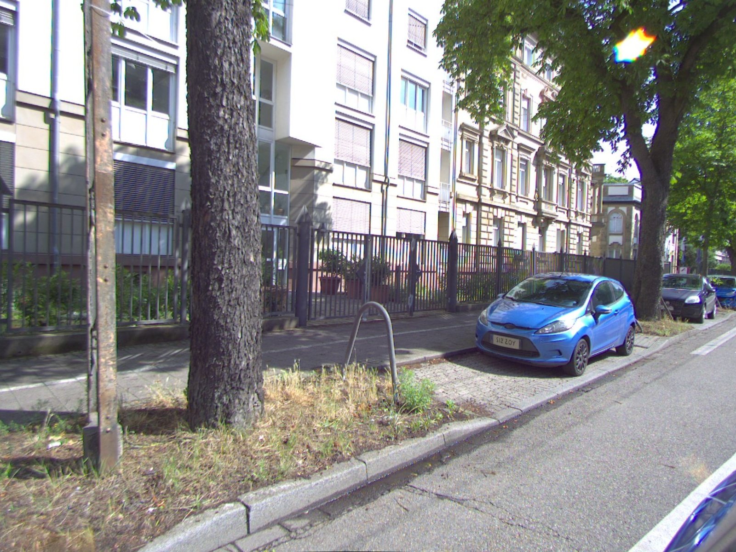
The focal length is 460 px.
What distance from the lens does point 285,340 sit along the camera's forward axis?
25.2ft

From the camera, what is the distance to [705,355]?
8.83 meters

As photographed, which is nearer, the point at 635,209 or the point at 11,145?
the point at 11,145

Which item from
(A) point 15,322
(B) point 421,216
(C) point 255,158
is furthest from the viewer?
(B) point 421,216

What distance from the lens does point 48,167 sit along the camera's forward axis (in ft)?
35.7

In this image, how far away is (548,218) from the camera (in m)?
31.1

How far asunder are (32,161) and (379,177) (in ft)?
39.7

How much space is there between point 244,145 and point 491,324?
16.5 ft

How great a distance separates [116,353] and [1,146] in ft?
24.7

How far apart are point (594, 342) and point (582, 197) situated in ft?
105

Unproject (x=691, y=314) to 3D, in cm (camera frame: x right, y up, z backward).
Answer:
(983, -113, -1422)

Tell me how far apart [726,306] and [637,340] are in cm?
1361

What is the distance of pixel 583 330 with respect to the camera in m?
6.84

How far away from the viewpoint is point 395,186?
20.0 metres

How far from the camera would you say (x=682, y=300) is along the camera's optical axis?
1440 centimetres

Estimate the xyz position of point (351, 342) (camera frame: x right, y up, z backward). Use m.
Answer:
(-0.29, -1.08, -7.80)

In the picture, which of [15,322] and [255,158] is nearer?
[255,158]

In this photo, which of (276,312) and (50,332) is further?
(276,312)

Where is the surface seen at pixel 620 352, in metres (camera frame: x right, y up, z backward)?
(4.79, -1.39, -8.86)

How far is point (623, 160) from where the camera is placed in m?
12.2

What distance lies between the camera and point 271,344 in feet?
24.1

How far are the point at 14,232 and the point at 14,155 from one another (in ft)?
5.67

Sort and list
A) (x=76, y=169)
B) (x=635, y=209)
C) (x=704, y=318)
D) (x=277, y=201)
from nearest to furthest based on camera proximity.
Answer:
(x=76, y=169), (x=704, y=318), (x=277, y=201), (x=635, y=209)
